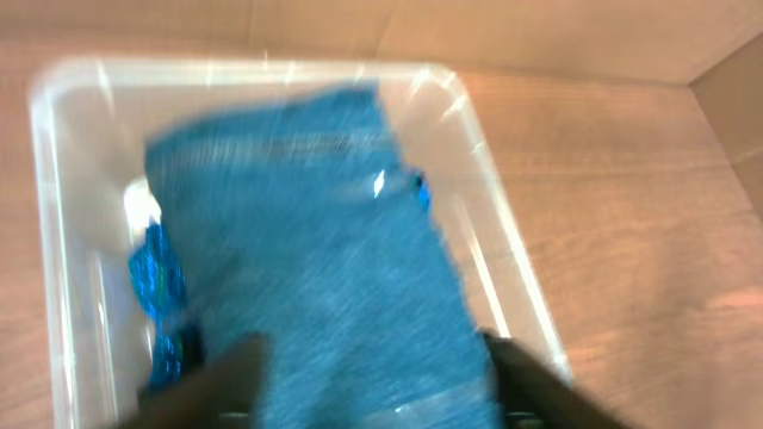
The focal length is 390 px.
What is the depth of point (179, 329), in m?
0.256
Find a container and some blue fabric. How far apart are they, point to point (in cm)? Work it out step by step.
Container: at (107, 100), depth: about 21.6 cm
Blue fabric: at (287, 190), depth: about 24.2 cm
Offset across the image: about 10.8 cm
Depth offset = 24.2 - 21.6 = 2.6 cm
Total distance = sqrt(offset across the image^2 + depth offset^2) = sqrt(10.8^2 + 2.6^2) = 11.1 cm
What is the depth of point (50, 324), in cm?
16.9
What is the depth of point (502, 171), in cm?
48.5
